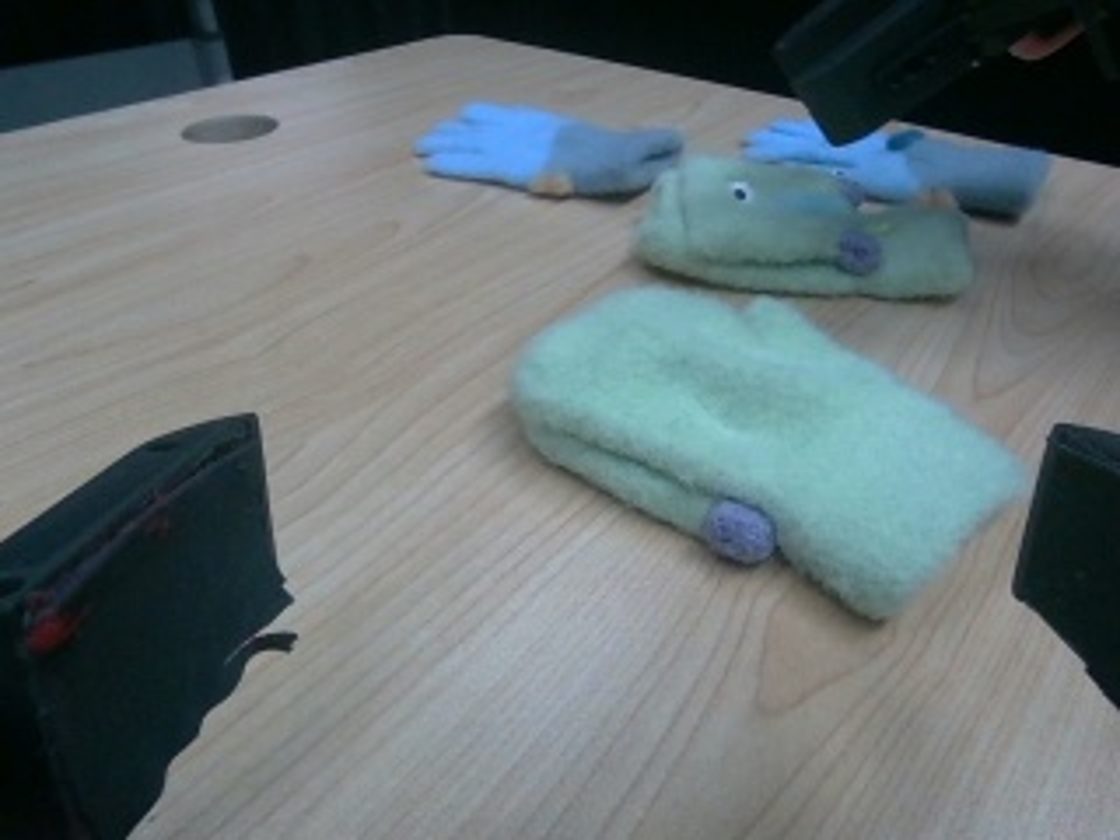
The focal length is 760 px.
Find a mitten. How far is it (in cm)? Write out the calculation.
Location: (901, 166)
Edges: (746, 146), (1041, 184)
Size in the image = sqrt((1041 - 746)**2 + (184 - 146)**2) = 297 px
True size ~ 12.9 cm
Distance = focal length * true size / size in the image = 760 * 12.9 / 297 = 33.0 cm
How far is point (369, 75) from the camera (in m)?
0.499
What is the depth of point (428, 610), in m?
0.158
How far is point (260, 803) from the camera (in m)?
0.126
